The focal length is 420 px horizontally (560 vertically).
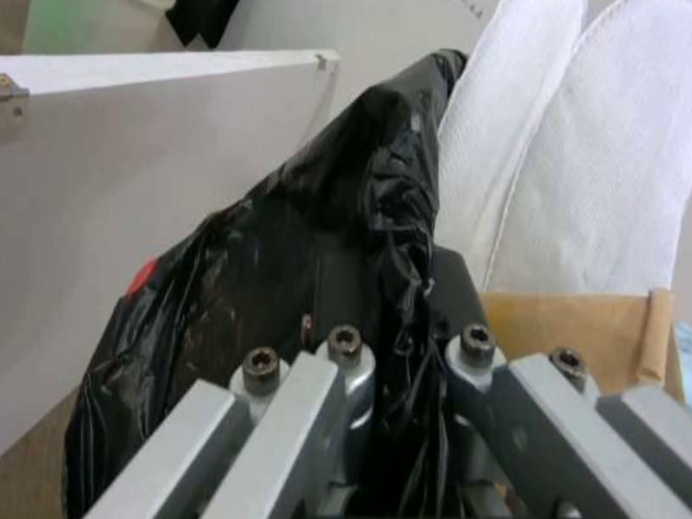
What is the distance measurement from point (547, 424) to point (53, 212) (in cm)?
37.3

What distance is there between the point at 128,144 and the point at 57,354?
0.238 metres

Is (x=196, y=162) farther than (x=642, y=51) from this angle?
Yes

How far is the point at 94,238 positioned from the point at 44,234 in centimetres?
7.3

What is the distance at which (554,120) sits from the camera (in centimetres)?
16.5

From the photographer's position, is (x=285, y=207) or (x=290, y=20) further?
(x=290, y=20)

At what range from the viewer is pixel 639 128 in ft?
0.564

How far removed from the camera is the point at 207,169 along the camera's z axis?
1.862 ft

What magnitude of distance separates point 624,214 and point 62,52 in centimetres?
88.5

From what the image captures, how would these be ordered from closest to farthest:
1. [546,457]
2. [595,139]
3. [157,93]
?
[546,457] → [595,139] → [157,93]

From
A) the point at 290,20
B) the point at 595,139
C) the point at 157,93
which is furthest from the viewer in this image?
the point at 290,20

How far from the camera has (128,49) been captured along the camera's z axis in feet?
2.515

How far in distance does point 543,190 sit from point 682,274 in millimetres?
1042

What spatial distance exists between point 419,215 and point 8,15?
104.5 cm

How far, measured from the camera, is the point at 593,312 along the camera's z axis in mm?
118

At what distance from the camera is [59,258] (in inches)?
14.41

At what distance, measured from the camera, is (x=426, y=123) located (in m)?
0.112

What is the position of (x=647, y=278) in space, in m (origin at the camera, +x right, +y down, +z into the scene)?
(0.132, 0.006, 0.180)

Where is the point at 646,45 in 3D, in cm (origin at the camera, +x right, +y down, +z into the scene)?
(12.5, -6.7, 16.9)

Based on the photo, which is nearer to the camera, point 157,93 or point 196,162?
point 157,93

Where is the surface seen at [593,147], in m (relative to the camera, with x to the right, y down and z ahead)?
(0.102, -0.035, 0.169)

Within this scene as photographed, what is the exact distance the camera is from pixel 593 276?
0.176 metres

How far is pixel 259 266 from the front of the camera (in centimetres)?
11.9
